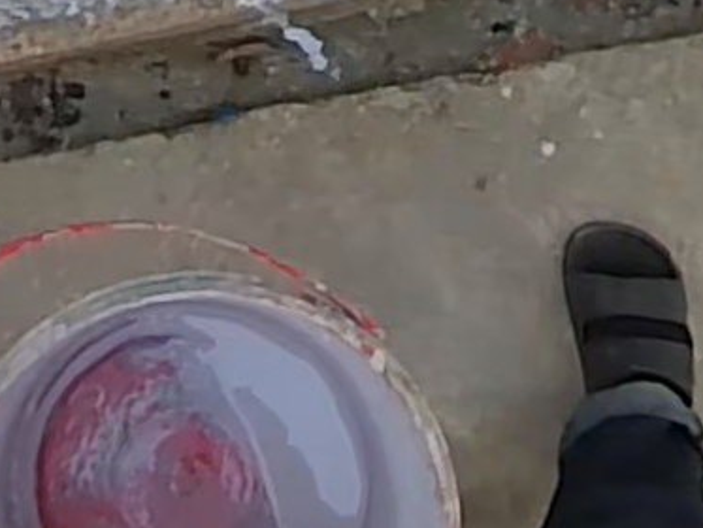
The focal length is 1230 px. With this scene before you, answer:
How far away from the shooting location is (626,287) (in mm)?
1211

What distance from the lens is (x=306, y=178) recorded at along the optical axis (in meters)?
1.311

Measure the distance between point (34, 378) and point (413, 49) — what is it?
0.944 meters

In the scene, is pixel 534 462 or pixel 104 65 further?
pixel 104 65

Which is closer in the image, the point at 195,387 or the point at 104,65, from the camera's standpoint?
the point at 195,387

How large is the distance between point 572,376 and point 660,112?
11.20 inches

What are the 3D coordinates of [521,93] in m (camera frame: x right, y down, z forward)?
(0.175, -0.177, 1.303)

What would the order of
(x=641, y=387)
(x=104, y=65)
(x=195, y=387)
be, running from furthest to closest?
(x=104, y=65), (x=641, y=387), (x=195, y=387)

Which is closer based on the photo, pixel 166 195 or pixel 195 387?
pixel 195 387

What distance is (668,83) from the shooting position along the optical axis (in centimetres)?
128.9

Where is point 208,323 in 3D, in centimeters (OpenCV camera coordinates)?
(-7.3, 3.0, 61.9)

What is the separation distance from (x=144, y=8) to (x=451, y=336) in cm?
48.1

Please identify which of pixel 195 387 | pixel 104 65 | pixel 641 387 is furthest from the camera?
pixel 104 65

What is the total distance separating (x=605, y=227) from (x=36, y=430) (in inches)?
32.03

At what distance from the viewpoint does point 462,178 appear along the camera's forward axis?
4.266ft

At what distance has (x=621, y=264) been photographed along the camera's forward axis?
1.283m

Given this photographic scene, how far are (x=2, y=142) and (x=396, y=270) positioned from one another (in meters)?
0.528

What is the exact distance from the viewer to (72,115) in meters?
1.464

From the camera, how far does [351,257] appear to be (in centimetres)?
130.7

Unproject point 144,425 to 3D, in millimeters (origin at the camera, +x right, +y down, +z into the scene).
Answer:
(-105, 82, 613)

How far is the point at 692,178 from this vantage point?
4.226ft

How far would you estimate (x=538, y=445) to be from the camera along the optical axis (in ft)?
4.223

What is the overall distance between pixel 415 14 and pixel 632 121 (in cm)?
29.6
